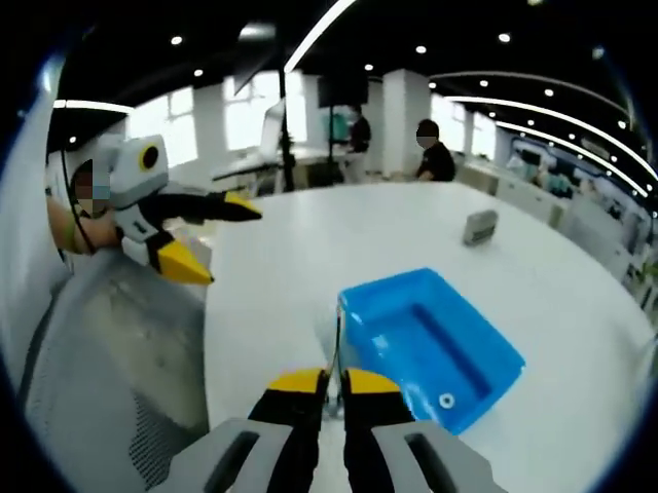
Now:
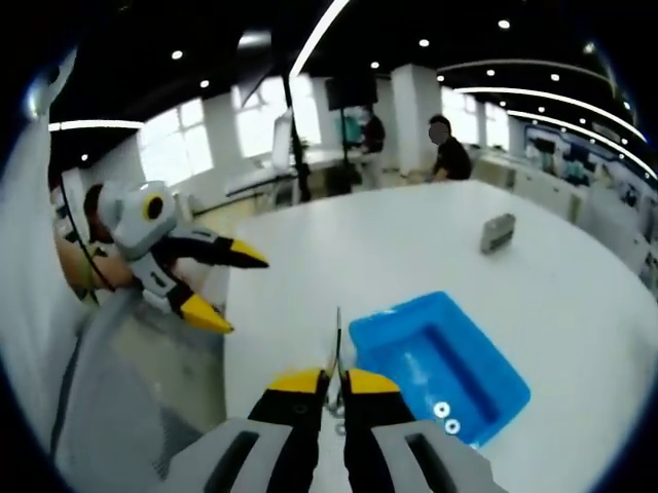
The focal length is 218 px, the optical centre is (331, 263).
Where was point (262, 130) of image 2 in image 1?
[249, 124]
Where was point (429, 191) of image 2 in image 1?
[414, 188]
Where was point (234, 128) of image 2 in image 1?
[223, 120]
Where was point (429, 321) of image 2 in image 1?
[416, 299]
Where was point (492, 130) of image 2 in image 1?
[479, 140]
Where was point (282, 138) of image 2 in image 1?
[271, 128]
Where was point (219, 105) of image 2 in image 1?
[209, 95]
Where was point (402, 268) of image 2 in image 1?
[387, 252]
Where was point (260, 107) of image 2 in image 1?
[250, 100]
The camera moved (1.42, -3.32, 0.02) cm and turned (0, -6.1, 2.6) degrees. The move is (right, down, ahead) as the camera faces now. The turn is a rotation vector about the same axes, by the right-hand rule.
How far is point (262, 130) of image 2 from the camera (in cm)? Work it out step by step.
Same point in image 1: (249, 124)
Lens distortion: too large to triangulate
Depth ≈ 346.0 cm
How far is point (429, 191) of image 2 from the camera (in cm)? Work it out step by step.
Same point in image 1: (414, 188)
Lens distortion: too large to triangulate
Depth ≈ 75.9 cm
